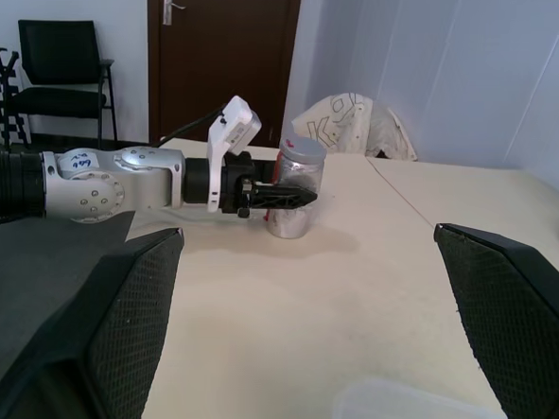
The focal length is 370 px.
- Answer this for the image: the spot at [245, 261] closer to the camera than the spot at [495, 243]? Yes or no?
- no
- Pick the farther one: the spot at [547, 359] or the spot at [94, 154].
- the spot at [94, 154]
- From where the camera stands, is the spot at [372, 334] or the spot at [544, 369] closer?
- the spot at [544, 369]
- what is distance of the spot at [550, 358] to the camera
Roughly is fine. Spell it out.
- six centimetres
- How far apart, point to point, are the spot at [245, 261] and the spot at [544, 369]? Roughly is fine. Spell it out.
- thirty-three centimetres
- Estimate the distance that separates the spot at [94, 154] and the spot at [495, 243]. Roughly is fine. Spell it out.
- thirty-four centimetres
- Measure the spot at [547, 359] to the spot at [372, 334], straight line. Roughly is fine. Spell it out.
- twenty-seven centimetres
